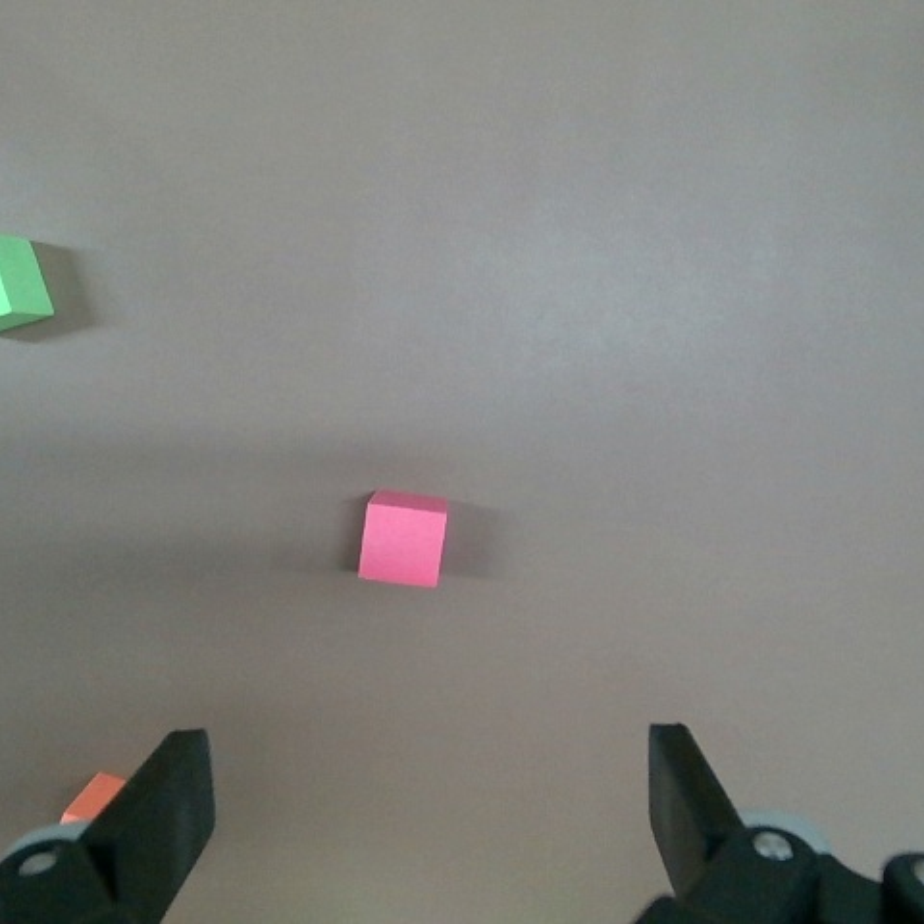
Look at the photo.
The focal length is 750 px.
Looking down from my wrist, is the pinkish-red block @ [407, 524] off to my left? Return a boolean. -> true
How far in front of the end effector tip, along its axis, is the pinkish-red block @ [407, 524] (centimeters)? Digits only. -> 39.9
